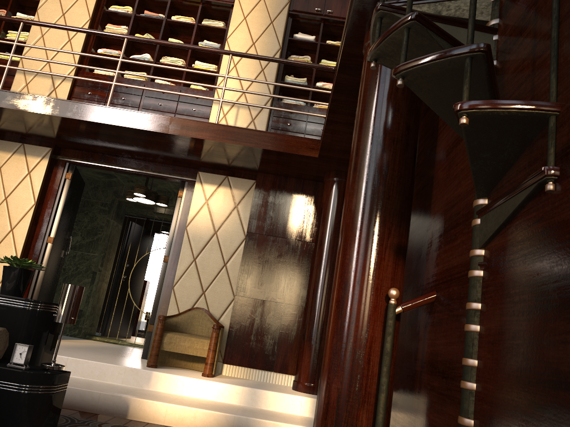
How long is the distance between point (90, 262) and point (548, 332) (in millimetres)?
6051

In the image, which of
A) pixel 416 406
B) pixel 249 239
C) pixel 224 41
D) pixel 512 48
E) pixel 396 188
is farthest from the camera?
pixel 224 41

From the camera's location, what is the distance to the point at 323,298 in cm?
419

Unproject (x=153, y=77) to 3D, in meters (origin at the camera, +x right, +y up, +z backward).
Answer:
(-1.18, 1.22, -4.41)

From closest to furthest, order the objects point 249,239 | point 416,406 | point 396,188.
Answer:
point 416,406 < point 396,188 < point 249,239

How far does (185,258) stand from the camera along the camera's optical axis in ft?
15.5

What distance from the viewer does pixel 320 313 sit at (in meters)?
4.16

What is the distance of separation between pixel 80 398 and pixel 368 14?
295 centimetres

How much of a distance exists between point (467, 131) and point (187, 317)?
3.58m

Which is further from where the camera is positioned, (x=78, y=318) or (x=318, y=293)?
(x=78, y=318)

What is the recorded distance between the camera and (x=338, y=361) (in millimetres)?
1989

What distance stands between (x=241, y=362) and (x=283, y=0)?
384cm

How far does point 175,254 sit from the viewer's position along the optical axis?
4.87 metres

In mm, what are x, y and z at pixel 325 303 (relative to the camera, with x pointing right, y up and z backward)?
(342, -761, -4180)

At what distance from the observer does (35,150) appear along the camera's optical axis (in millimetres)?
4965

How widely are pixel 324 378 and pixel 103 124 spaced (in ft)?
10.5

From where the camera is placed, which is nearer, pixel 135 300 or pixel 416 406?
pixel 416 406

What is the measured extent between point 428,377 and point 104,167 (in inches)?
163

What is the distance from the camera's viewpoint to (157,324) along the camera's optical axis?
409cm

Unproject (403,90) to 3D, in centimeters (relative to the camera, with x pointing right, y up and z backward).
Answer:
(54, 56, -225)

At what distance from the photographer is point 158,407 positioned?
3275 mm

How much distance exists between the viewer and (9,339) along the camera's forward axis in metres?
2.38

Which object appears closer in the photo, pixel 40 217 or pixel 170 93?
pixel 170 93
